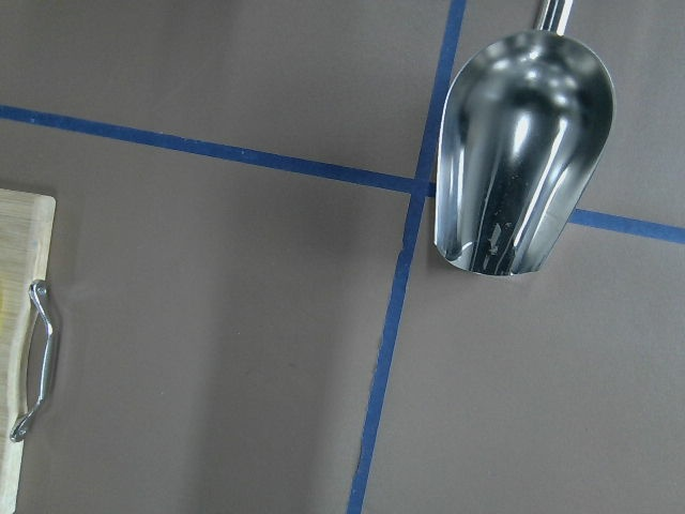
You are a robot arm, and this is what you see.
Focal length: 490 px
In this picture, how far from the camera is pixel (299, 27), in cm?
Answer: 34.6 centimetres
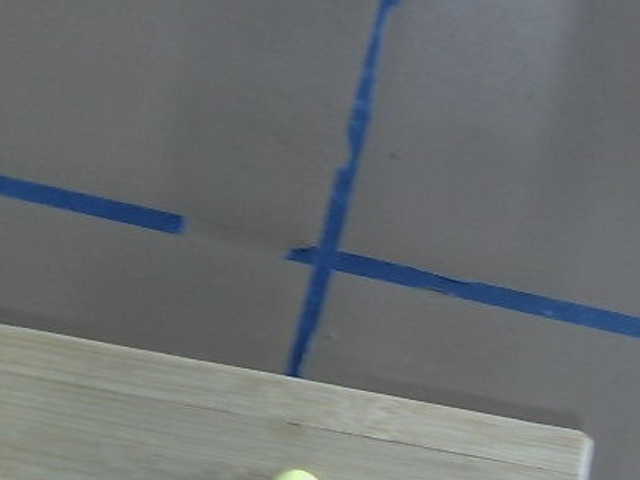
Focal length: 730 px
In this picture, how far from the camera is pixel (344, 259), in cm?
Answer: 36.2 centimetres
